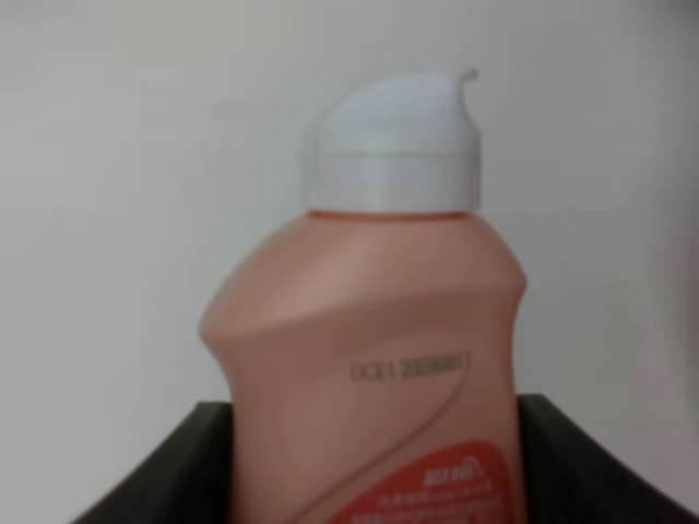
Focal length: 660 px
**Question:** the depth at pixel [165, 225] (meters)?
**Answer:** around 0.238 meters

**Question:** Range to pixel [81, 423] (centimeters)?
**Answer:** around 24.0 centimeters

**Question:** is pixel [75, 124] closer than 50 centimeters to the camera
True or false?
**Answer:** true

